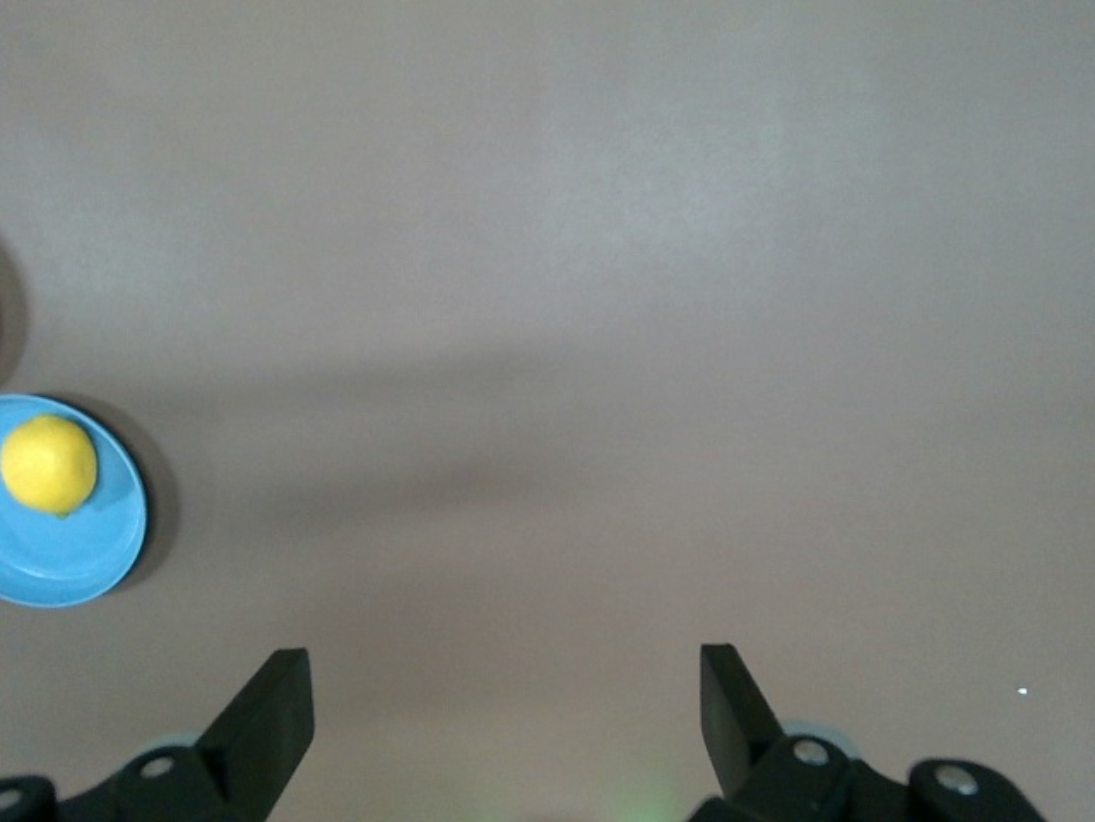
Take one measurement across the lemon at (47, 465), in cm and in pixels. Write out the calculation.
Physical span ≈ 7.6 cm
Edge pixels: (34, 506), (63, 419)
Span in pixels = √((63 - 34)² + (506 - 419)²) = 92 px
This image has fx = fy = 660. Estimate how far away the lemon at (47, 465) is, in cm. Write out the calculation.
Depth = focal length · physical span / span in pixels = 660 · 7.6 / 92 = 54.5 cm
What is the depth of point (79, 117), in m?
0.538
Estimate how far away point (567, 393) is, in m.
0.575
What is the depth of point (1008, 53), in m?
0.516
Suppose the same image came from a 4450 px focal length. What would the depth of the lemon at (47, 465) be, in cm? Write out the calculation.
Depth = focal length · physical span / span in pixels = 4450 · 7.6 / 92 = 367.6 cm
